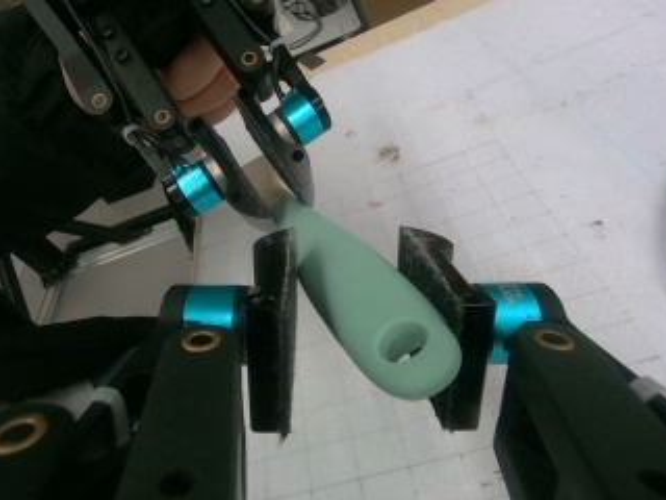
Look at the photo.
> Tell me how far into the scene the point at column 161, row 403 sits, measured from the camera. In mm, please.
56
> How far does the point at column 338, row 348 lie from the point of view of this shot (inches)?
10.3
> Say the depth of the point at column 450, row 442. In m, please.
0.211
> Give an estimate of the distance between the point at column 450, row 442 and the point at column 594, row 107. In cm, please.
24.7
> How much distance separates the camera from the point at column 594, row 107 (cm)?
31.8
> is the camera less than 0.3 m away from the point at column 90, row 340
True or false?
False.
